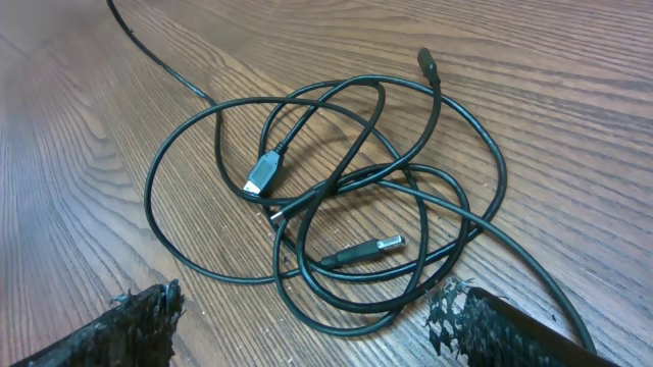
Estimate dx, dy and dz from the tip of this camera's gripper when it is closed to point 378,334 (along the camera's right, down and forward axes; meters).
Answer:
(0.028, 0.044, 0.075)

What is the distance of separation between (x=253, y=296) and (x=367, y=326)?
75 millimetres

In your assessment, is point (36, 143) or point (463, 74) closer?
point (463, 74)

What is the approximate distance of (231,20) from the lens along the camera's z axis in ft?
1.358

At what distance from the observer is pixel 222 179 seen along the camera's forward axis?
10.58 inches

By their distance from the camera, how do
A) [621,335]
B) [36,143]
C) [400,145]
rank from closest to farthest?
[621,335], [400,145], [36,143]

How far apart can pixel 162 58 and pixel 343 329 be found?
410mm

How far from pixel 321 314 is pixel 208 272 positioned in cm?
8.6

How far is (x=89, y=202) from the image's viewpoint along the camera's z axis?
0.318 meters

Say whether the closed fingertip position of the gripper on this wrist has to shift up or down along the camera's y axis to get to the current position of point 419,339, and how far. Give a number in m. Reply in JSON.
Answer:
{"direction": "down", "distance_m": 0.043}

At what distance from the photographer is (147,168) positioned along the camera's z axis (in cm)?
31.3

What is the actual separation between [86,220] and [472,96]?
0.346 meters

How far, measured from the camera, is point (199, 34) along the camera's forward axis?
42.4 cm

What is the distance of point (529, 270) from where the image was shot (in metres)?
0.161

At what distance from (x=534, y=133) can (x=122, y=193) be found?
0.334 metres

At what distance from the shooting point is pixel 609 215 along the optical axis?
0.527 ft

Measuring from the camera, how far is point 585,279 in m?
0.151

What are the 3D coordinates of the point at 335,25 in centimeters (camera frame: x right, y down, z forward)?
(1.1, -15.5, 32.8)

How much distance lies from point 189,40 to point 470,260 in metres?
0.422

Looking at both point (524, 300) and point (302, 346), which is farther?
point (302, 346)

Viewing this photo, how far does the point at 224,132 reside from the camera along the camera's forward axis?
30.0cm

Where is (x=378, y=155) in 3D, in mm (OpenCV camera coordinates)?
(37, -18, 227)

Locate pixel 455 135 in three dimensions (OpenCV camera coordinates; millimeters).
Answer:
(86, -31, 214)

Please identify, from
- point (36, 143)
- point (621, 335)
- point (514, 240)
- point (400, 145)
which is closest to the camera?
point (621, 335)

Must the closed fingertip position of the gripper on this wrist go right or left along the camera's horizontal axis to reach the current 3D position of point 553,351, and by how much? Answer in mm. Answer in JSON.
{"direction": "right", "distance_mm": 43}

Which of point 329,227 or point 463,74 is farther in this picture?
point 463,74

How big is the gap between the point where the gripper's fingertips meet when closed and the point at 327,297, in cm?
8.6
